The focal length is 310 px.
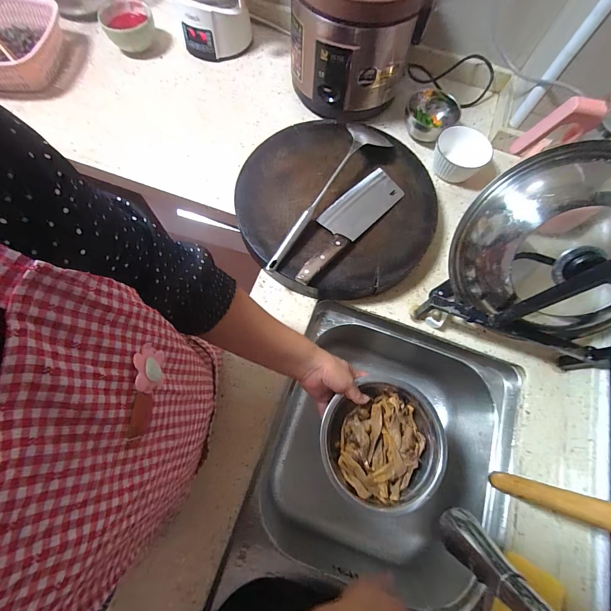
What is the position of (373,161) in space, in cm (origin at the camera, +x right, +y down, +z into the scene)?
(13.3, -28.4, 60.4)

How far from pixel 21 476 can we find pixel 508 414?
644mm

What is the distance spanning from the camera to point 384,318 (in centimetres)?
57.3

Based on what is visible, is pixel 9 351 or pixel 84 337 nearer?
pixel 9 351

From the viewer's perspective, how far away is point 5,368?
0.161 m

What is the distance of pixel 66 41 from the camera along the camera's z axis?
0.720 m

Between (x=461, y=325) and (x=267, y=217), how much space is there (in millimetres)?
408

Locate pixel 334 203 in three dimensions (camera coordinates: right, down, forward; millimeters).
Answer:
(55, -191, 575)

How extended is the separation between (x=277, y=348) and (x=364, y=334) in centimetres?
34.6

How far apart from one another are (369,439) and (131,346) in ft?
1.247

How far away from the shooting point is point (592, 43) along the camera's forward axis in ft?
1.721

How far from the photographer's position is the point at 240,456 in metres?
0.476

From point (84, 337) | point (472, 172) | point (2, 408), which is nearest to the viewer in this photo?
point (2, 408)

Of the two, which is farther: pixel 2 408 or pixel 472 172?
pixel 472 172

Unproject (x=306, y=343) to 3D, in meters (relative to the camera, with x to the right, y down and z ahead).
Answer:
(0.002, 0.054, 0.429)

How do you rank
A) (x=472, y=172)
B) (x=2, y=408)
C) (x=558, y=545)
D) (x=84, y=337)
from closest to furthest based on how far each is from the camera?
(x=2, y=408), (x=84, y=337), (x=558, y=545), (x=472, y=172)

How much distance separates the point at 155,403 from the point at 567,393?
648mm

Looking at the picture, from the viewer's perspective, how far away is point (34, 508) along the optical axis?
16.7cm

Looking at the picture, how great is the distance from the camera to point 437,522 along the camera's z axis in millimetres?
614

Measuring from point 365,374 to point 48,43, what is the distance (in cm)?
102.0

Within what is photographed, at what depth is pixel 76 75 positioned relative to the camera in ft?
2.339

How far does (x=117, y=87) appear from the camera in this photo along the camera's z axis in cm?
72.2

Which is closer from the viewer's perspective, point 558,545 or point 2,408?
point 2,408
